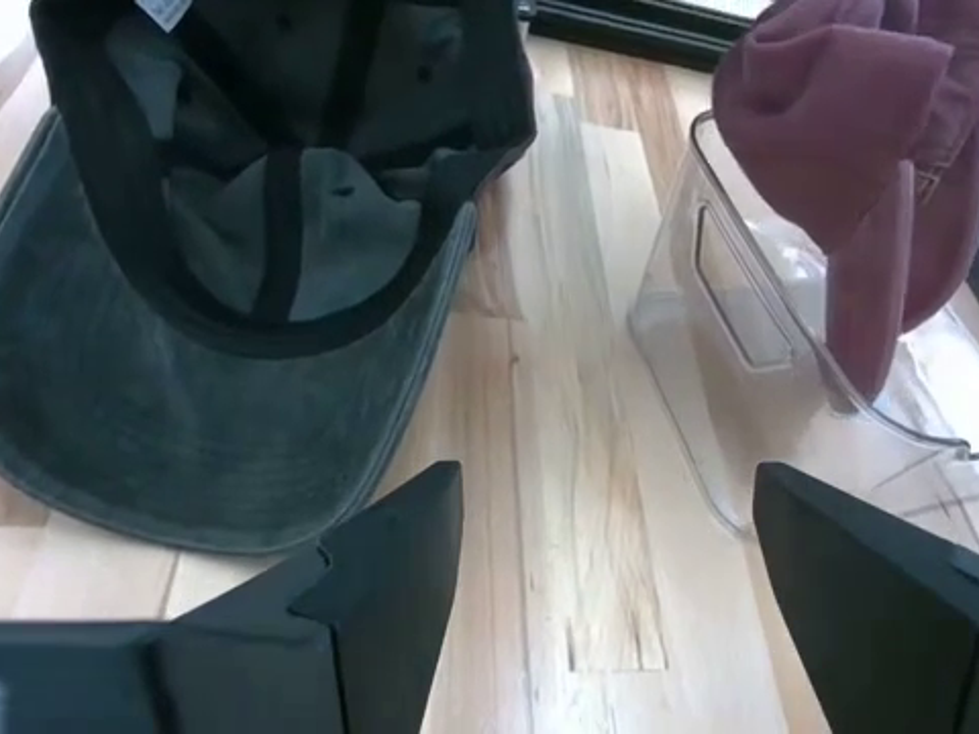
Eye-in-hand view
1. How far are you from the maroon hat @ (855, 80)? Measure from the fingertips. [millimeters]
155 mm
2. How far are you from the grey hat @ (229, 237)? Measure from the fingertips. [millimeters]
240 mm
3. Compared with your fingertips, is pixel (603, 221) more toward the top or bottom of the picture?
top
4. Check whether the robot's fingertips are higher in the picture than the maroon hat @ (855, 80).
no
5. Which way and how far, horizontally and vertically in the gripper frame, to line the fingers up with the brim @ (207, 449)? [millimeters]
132 mm to the left, 54 mm down
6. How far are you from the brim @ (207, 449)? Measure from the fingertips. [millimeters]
183 mm
